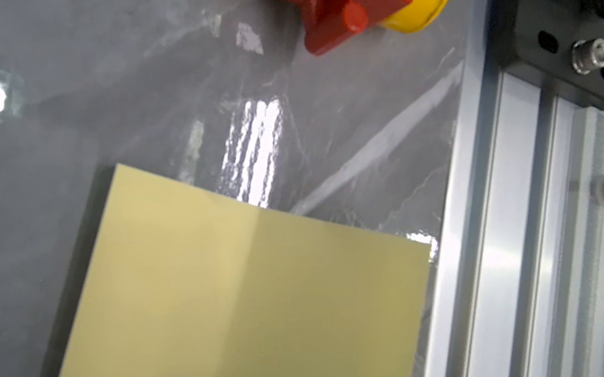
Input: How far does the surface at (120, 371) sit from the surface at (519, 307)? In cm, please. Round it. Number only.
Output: 14
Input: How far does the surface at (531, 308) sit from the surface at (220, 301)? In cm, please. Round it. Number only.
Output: 12
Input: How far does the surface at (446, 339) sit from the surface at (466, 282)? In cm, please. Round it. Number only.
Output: 2
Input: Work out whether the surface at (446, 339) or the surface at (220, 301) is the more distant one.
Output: surface at (446, 339)
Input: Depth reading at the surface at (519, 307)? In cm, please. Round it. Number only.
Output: 17
